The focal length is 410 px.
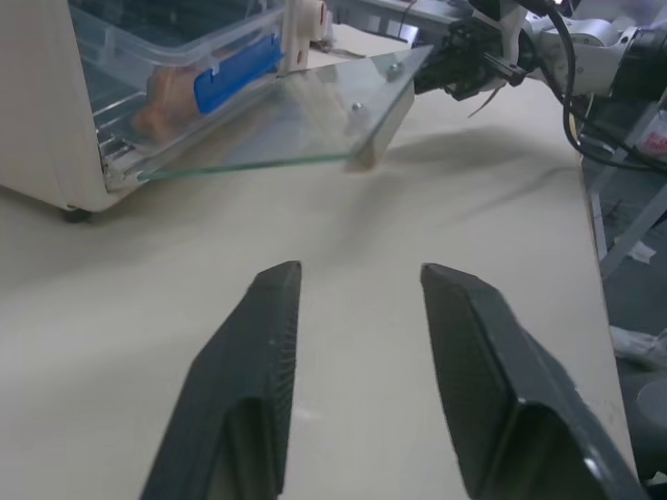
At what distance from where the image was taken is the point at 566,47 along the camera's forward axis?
34.0 cm

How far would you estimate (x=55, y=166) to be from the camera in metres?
0.203

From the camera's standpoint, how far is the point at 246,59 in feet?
0.950

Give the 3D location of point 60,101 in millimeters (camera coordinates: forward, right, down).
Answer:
(180, -121, -67)

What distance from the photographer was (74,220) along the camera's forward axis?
0.228 m

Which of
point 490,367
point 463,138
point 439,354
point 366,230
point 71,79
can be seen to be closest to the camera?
point 490,367

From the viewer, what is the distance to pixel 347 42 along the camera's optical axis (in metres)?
0.624

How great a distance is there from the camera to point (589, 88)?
1.215 ft

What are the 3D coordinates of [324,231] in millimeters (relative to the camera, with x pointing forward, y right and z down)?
(258, -5, -12)

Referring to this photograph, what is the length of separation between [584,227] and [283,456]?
324 mm

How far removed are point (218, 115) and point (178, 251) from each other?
0.351 feet

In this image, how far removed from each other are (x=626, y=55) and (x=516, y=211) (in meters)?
0.178

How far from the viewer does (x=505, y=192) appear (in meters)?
0.335

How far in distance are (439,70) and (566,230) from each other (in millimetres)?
169

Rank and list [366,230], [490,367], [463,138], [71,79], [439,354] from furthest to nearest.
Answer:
[463,138], [366,230], [71,79], [439,354], [490,367]

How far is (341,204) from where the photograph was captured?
28.4cm

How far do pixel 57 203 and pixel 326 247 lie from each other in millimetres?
149

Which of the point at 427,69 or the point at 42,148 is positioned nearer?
the point at 42,148

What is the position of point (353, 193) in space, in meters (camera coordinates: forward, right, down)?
(0.298, 0.015, -0.042)

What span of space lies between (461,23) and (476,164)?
0.118m

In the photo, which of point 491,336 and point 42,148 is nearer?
point 491,336

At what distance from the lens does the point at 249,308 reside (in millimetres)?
72
